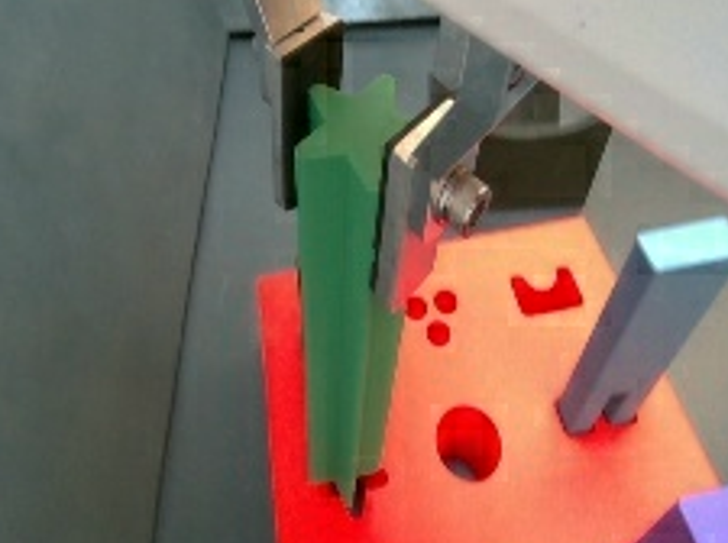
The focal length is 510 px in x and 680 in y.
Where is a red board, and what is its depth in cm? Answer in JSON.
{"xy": [558, 512], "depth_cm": 25.7}
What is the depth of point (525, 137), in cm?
38.1
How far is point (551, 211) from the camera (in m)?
0.42
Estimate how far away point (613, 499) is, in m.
0.26
